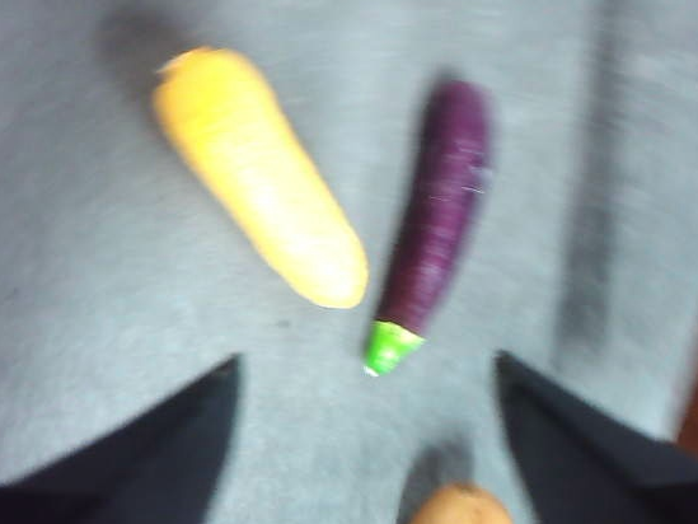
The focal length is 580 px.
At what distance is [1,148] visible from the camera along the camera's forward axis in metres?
0.23

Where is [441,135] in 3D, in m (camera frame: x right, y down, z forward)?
(0.050, -0.069, 0.312)

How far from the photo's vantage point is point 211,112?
242 millimetres

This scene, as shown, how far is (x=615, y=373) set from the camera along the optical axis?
1.428 feet

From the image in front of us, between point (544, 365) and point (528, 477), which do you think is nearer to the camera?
point (528, 477)

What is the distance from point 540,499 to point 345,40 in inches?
10.53

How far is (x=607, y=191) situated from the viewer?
0.43m

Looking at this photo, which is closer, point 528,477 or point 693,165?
point 528,477

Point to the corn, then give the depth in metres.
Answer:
(260,178), 0.254 metres

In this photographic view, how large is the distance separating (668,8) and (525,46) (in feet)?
0.61

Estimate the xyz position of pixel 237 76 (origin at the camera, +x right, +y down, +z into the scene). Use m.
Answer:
(-0.048, -0.079, 0.249)

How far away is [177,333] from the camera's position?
0.27 m

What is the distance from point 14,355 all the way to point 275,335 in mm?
113

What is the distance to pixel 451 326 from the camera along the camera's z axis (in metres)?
0.36

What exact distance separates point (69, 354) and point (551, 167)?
0.32 metres

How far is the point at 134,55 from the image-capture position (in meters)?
0.26

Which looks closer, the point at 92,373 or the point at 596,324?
the point at 92,373

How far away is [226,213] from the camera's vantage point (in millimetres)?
282
